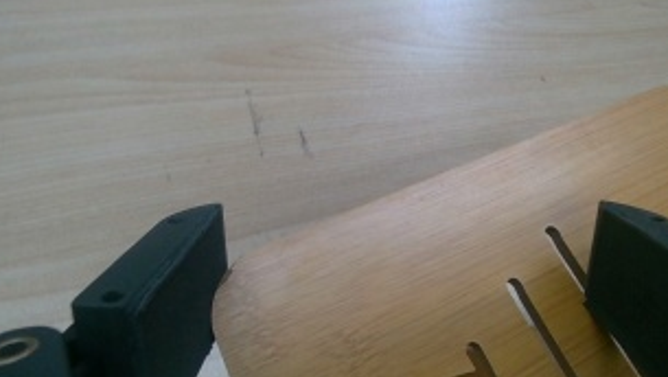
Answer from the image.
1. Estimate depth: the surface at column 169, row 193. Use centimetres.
around 21.0 centimetres
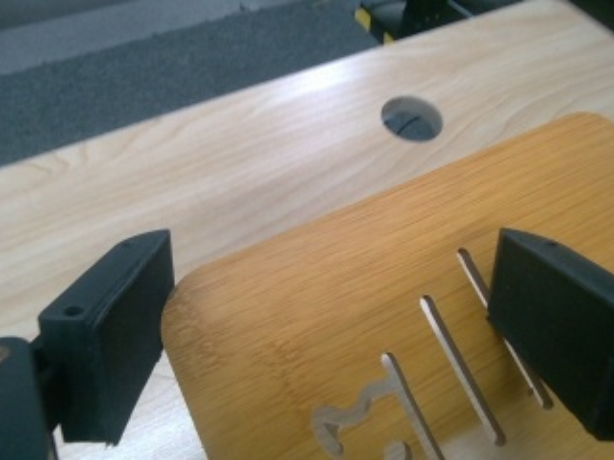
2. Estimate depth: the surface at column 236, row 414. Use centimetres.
around 8.0 centimetres
